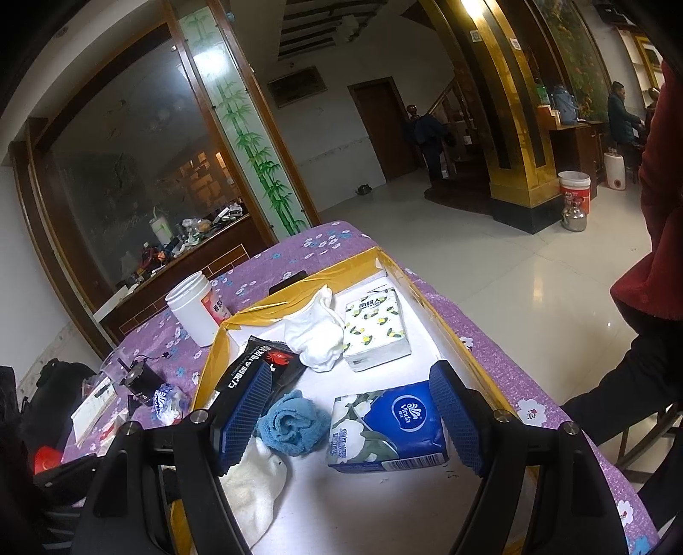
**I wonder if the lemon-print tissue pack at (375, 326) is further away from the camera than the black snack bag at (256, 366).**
yep

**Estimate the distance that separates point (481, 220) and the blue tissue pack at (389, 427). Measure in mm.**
2341 millimetres

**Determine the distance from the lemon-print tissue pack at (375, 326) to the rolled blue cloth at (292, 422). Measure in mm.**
105 millimetres

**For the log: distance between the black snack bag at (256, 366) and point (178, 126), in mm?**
1526 millimetres

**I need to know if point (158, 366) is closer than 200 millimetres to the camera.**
nope

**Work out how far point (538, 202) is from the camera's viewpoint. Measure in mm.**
1497 millimetres

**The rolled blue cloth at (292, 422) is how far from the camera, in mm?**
165 millimetres

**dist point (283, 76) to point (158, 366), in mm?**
4870 millimetres

